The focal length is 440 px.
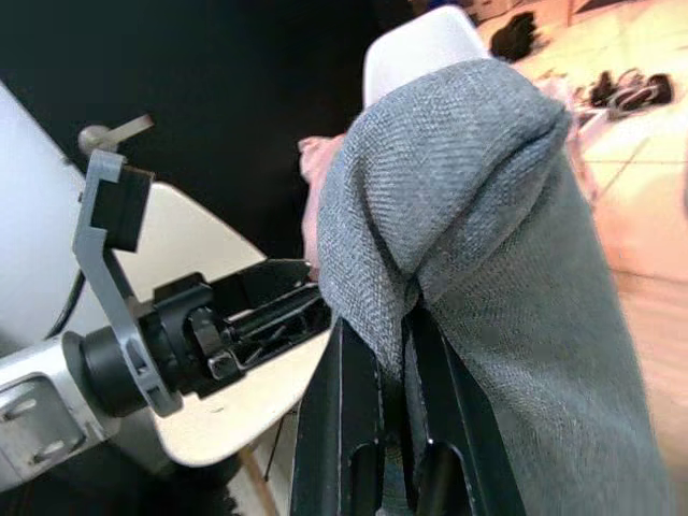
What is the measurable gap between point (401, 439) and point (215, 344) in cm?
12.2

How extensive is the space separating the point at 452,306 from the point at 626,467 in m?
0.066

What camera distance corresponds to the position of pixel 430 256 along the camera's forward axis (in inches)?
3.38

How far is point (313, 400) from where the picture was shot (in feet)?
0.238

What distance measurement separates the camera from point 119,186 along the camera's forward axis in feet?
0.562

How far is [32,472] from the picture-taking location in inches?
6.83

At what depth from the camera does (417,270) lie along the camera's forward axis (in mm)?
88

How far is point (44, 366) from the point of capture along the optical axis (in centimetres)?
17.3

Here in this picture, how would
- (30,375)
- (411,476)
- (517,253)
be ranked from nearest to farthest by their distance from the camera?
1. (411,476)
2. (517,253)
3. (30,375)

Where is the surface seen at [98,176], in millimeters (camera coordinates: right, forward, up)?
(-94, 166, 29)

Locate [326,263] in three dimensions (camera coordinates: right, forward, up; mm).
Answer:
(-4, 87, -2)

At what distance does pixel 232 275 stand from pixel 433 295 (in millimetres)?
144

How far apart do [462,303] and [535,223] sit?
23 mm

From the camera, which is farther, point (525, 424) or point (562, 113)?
point (525, 424)

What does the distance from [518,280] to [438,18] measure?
0.958m

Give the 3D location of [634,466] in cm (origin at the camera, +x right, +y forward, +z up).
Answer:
(7.6, 11.4, -5.6)

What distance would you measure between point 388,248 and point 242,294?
0.142 m

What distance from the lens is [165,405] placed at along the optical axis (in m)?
0.184

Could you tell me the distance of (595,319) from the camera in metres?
0.115

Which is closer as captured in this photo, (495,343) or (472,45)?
(495,343)

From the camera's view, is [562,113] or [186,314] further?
[186,314]

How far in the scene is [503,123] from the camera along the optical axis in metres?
0.072

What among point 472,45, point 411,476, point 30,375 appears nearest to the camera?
point 411,476
